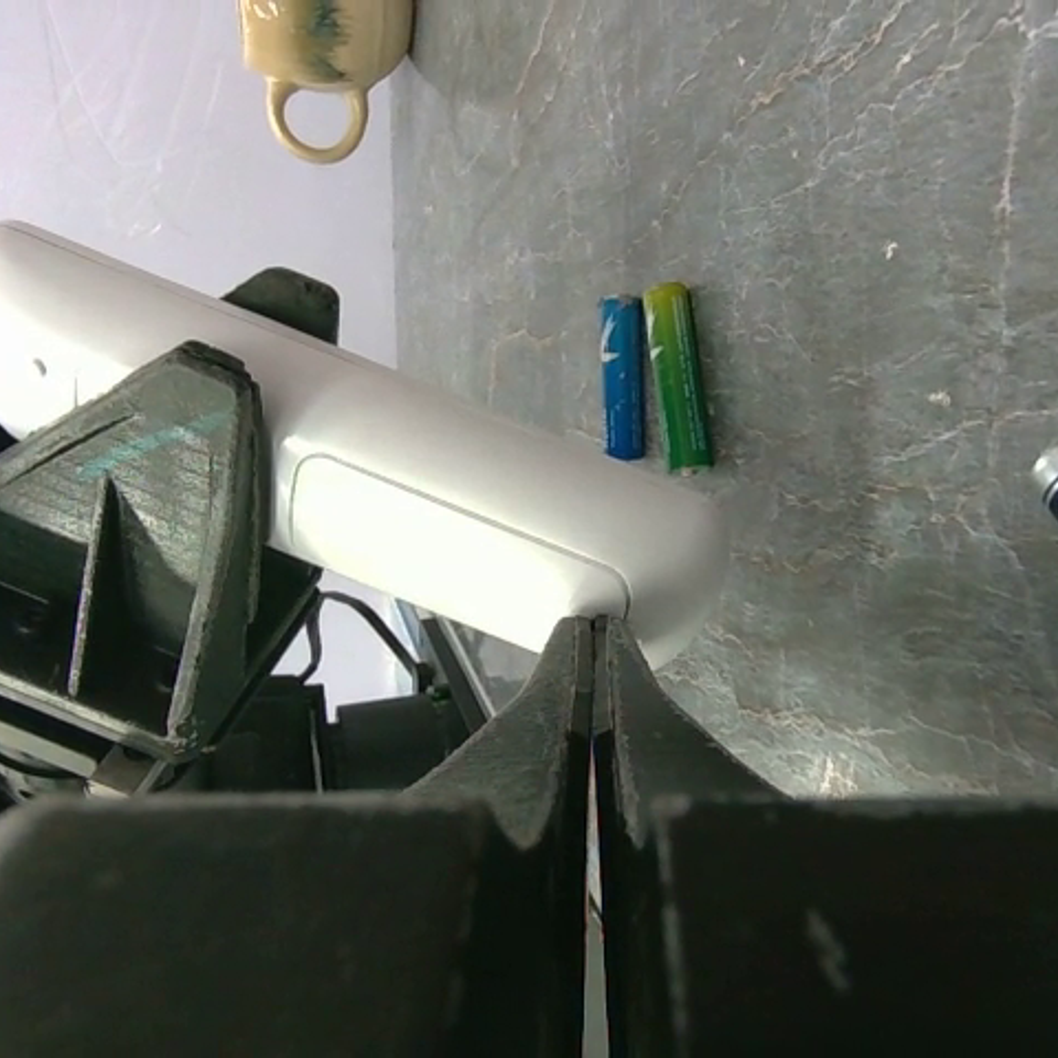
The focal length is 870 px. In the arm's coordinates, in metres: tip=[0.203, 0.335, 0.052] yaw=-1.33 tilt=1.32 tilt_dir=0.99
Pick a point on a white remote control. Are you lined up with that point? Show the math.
White remote control: at (490, 523)
Spot straight below the gripper: (805, 616)
Gap right in the picture ~ 0.000 m
Gap up in the picture ~ 0.021 m
Picture right, in the arm's axes = (cos(yaw), sin(yaw)) = (cos(-1.33), sin(-1.33)) = (0.238, -0.971)
Picture up, in the arm's axes = (-sin(yaw), cos(yaw)) = (0.971, 0.238)
Move = gap right * picture right + gap up * picture up = 0.000 * (0.238, -0.971) + 0.021 * (0.971, 0.238) = (0.020, 0.005) m
New position = tip + move = (0.203, 0.335) + (0.020, 0.005) = (0.223, 0.340) m
Length of the move = sqrt(0.020**2 + 0.005**2) = 0.021 m
Lined up (within 0.02 m)? 0.021 >= 0.02, so no
